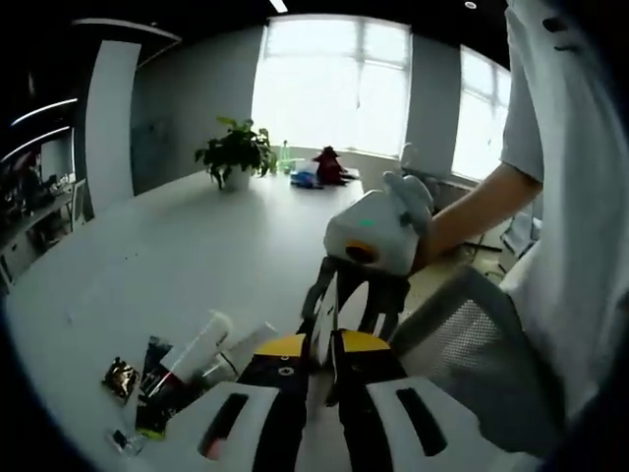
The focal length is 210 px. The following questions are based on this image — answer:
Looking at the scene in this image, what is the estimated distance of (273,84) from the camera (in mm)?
1957

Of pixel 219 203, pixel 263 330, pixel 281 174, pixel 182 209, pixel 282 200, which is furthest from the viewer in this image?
pixel 281 174

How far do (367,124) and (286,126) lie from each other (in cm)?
93.9

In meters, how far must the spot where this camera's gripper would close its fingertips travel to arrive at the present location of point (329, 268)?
0.075

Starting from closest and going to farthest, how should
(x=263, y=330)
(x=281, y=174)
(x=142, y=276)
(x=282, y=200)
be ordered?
(x=263, y=330) → (x=142, y=276) → (x=282, y=200) → (x=281, y=174)

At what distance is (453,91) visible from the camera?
1.643 m

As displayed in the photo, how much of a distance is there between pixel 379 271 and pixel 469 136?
2.824 m

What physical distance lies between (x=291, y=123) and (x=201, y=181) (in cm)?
152.2

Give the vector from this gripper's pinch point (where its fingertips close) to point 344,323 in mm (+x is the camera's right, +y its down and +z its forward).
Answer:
(44, 90, 192)

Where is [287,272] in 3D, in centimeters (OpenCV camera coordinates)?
(-6.5, 7.6, 42.1)

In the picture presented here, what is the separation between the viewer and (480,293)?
7.45 inches

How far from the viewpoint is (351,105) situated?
201.6 centimetres

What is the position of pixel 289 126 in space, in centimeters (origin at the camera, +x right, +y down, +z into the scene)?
(-35.0, -128.8, 219.7)

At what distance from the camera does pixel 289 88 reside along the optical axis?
1.980 metres

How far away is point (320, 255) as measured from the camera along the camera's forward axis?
1.623ft

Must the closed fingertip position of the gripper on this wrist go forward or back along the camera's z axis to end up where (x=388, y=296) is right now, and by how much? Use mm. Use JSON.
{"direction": "forward", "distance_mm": 54}

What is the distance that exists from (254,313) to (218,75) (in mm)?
2930

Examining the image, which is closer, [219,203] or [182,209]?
[182,209]

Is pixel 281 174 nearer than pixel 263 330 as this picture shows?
No

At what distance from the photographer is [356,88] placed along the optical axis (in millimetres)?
1909

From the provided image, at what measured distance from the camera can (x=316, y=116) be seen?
211.7cm

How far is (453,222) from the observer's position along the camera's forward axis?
0.222m

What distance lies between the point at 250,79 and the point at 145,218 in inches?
88.84

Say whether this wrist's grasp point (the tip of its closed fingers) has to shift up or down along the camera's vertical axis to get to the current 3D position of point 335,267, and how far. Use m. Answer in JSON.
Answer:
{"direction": "up", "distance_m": 0.021}

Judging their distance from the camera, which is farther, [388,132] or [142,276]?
[388,132]

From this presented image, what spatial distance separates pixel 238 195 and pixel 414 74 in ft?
7.666

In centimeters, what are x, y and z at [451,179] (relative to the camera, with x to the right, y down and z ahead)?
(162.2, -69.3, 211.7)
